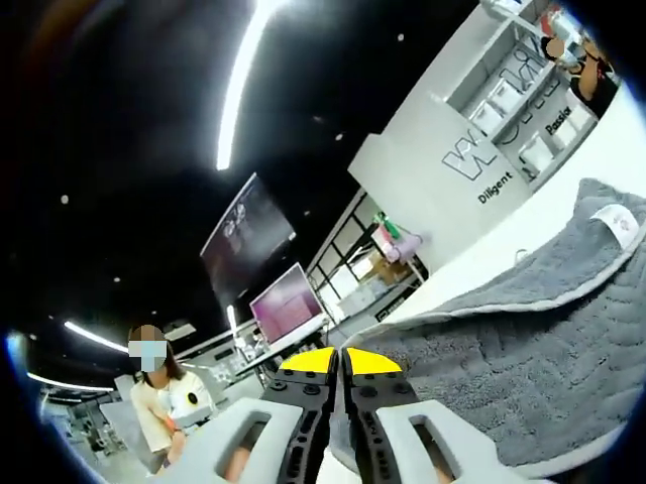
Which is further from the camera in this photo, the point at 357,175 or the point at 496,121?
the point at 357,175

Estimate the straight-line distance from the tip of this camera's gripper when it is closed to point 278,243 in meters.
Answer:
0.693

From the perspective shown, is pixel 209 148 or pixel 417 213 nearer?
pixel 209 148

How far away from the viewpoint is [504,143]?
1.576 meters

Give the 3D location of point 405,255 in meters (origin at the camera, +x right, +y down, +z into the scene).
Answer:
(0.785, 0.028, 2.338)

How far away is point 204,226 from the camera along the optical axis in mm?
2539

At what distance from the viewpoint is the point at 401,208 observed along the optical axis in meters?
2.855

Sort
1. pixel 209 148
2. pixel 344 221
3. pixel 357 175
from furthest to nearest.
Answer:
pixel 344 221, pixel 357 175, pixel 209 148

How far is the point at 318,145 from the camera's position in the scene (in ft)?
8.360

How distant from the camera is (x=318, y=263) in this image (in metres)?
5.723

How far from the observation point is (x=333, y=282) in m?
5.485

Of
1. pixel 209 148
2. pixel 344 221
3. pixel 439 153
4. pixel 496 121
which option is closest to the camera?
pixel 496 121

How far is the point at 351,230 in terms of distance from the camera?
449.1 cm

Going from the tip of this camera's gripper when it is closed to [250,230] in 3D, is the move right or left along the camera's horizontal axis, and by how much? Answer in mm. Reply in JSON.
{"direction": "left", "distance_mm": 362}

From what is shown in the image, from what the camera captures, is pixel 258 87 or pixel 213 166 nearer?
pixel 258 87

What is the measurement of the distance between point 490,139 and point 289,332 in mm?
2056

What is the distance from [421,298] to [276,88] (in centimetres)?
215.3

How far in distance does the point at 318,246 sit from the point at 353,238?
1020mm

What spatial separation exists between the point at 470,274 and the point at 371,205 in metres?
3.575

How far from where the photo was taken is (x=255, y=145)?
2056mm

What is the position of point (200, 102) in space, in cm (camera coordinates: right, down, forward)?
(-119.8, -133.7, 124.9)

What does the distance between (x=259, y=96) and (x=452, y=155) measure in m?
2.264

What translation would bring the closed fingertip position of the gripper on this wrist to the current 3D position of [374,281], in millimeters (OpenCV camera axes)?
(496, 317, 2602)

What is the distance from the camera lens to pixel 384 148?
2765mm

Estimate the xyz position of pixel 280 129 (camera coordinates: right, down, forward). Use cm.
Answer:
(-61.9, -137.8, 204.2)

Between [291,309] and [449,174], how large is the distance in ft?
8.024

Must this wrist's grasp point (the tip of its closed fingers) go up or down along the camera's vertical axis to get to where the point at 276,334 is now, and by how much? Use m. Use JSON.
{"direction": "down", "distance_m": 0.301}
